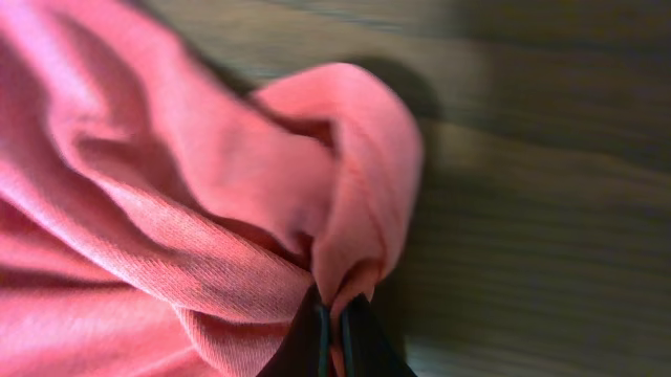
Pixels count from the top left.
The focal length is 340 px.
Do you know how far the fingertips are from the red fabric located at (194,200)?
Distance is 2.2 inches.
